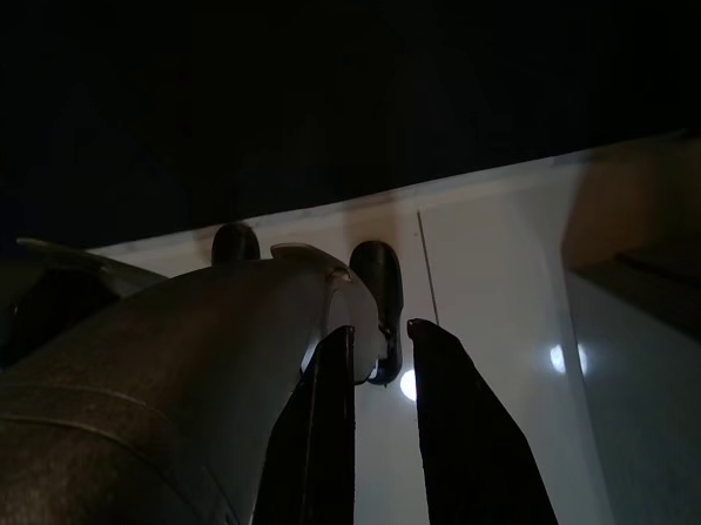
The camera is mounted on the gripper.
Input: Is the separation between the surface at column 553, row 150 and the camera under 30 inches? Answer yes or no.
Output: Yes
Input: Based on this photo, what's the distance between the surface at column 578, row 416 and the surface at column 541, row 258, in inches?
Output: About 9.1 inches
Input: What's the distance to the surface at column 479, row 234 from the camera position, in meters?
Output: About 0.678 meters
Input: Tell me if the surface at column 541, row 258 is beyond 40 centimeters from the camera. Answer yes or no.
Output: Yes
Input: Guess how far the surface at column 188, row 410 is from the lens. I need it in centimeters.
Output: About 14.5 centimeters
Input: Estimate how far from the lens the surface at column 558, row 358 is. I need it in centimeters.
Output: About 67.9 centimeters
